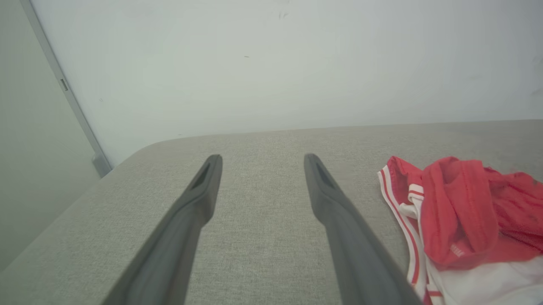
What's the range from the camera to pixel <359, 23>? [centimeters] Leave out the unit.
52.5
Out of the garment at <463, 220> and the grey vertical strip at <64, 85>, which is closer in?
garment
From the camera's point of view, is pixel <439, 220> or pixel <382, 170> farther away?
pixel <382, 170>
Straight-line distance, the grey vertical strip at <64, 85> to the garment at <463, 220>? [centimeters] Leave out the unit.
101.3
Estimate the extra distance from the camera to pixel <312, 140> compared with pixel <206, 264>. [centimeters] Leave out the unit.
21.3
